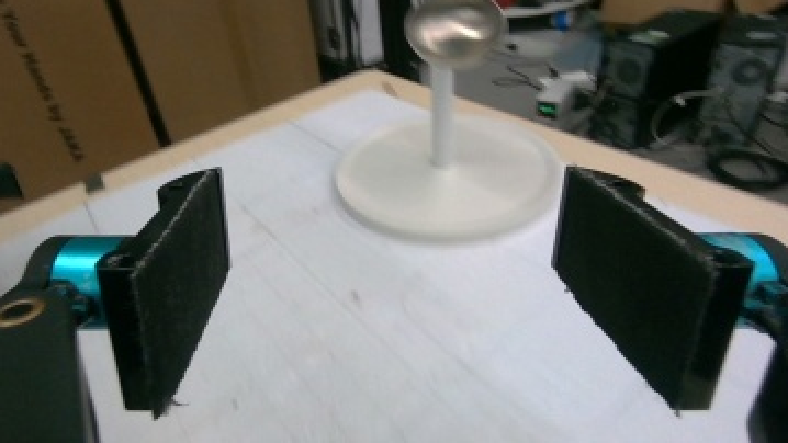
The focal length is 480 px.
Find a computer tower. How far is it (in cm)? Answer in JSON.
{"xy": [751, 44], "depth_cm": 134.1}
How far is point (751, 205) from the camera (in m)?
0.390
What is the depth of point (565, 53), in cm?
236.9
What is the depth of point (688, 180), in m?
0.428
